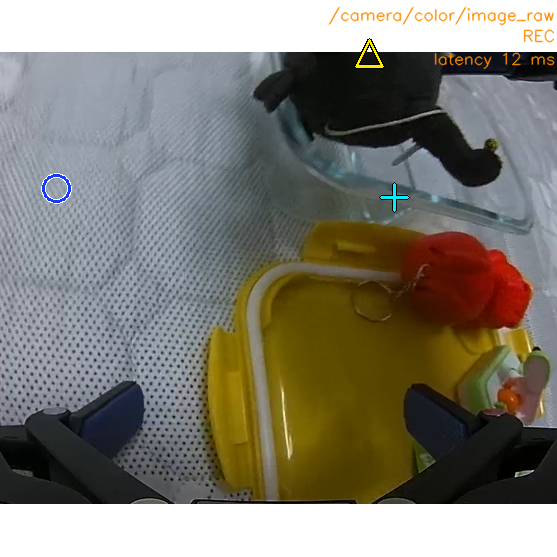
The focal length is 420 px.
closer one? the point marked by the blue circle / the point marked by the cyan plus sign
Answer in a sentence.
The point marked by the blue circle is nearer the lens.
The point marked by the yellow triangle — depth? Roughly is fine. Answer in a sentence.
The depth is 140 millimetres.
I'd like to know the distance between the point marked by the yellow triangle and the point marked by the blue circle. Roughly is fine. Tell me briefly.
About 140 millimetres apart.
